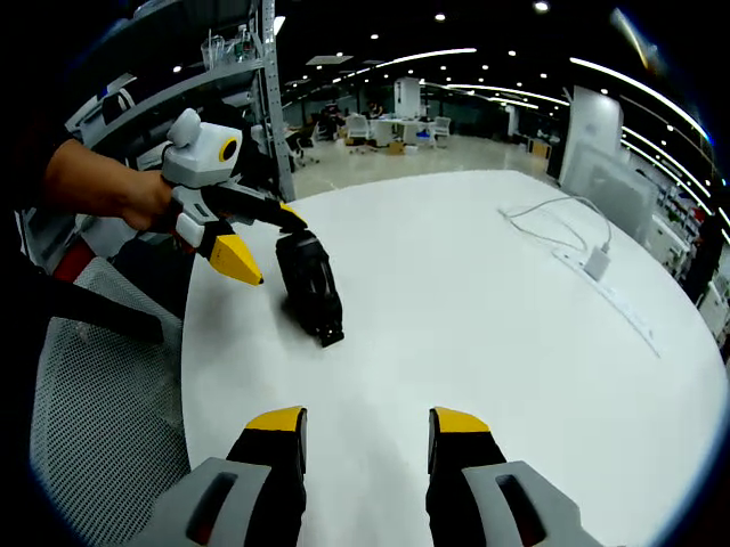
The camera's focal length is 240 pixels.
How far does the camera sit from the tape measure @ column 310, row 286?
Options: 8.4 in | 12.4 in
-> 8.4 in
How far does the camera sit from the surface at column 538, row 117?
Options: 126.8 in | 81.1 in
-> 126.8 in
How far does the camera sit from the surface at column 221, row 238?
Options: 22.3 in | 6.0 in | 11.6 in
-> 6.0 in
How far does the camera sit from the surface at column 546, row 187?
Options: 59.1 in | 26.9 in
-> 26.9 in
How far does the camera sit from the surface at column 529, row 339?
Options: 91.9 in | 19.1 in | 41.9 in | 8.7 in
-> 8.7 in
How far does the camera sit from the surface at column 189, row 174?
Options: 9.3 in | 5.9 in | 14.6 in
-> 5.9 in
